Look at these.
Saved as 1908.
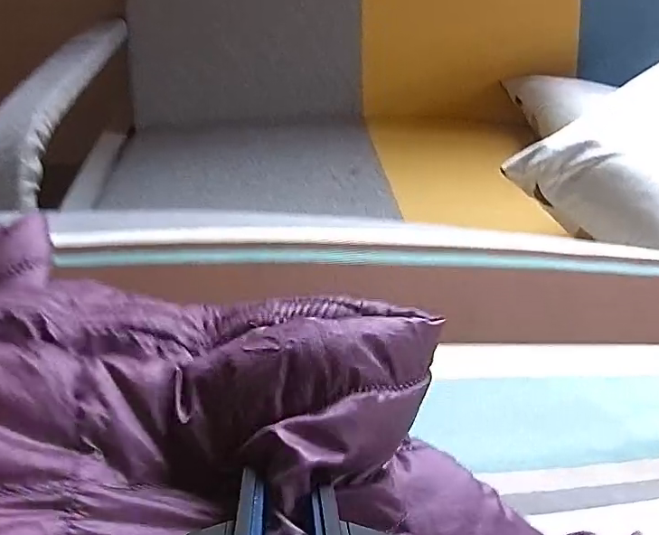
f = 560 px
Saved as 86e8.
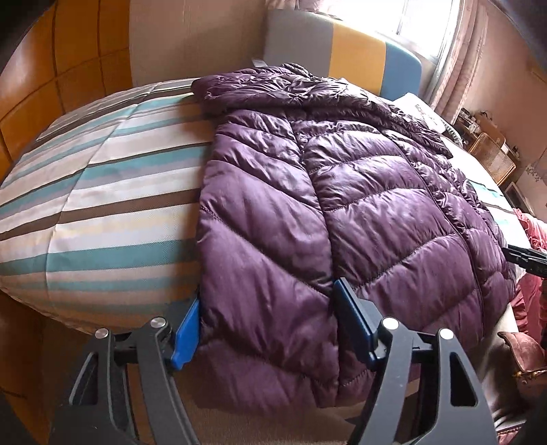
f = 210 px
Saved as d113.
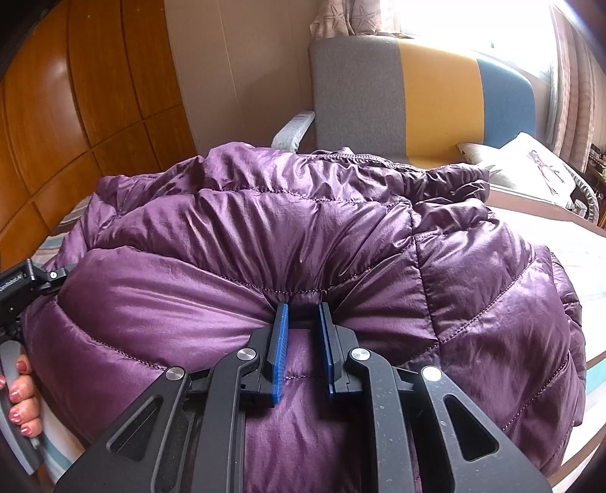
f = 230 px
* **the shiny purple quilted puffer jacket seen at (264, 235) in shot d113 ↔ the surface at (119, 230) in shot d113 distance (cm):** 9.8
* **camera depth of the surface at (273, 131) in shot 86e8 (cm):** 20.7
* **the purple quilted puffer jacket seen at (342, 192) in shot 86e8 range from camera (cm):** 15.7
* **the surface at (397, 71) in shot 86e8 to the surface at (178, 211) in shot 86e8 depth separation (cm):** 75.2
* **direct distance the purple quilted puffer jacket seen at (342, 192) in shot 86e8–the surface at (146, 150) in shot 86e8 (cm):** 22.3
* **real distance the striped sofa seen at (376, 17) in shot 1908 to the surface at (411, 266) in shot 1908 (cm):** 70.7
